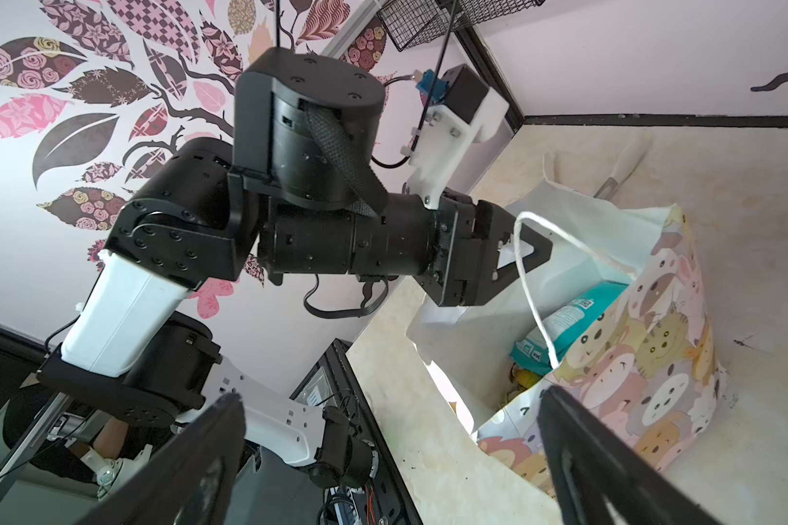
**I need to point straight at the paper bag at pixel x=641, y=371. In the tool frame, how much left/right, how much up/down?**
18.7 centimetres to the right and 11.3 centimetres down

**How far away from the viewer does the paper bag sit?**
24.0 centimetres

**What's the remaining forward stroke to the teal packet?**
19.8 centimetres

